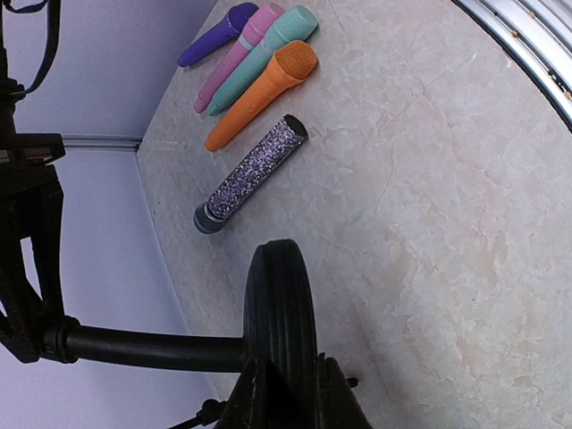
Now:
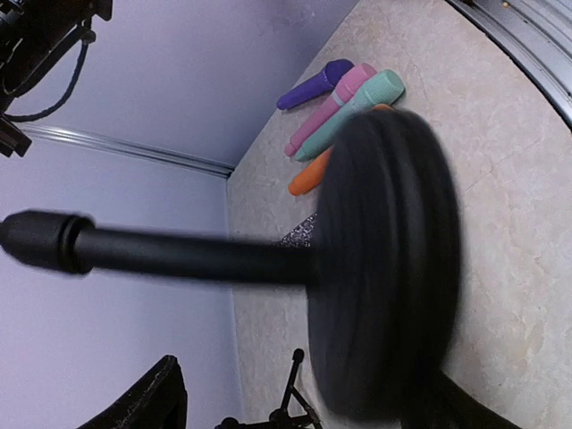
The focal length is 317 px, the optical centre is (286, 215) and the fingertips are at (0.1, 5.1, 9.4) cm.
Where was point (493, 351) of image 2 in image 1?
[460, 269]
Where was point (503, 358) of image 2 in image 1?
[472, 273]
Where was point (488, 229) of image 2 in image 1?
[430, 149]
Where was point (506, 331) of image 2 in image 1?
[468, 246]
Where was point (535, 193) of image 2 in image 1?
[474, 109]
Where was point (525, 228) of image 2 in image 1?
[469, 144]
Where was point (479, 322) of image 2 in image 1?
[439, 243]
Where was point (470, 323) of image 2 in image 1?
[430, 246]
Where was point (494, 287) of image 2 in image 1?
[447, 206]
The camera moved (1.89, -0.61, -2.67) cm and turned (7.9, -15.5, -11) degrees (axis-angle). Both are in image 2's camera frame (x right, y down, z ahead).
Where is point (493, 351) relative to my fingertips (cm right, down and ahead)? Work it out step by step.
Match in image 1: (460, 269)
Lens distortion: too large to triangulate
Depth by eye ≈ 22.3 cm
Right of the camera ≈ 18.6 cm
Down from the camera ≈ 12.2 cm
From the fingertips = (right, down, depth) - fingertips = (18.6, 12.2, 22.3) - (0.1, 5.1, 9.4) = (18.5, 7.1, 12.9) cm
If I closed now, would that point be between the fingertips? no
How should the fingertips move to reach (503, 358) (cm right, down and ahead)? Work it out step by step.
Match in image 1: (472, 273)
Lens distortion: too large to triangulate
Depth by eye ≈ 21.3 cm
Right of the camera ≈ 19.1 cm
Down from the camera ≈ 12.7 cm
From the fingertips = (right, down, depth) - fingertips = (19.1, 12.7, 21.3) - (0.1, 5.1, 9.4) = (19.0, 7.6, 11.9) cm
If I closed now, would that point be between the fingertips? no
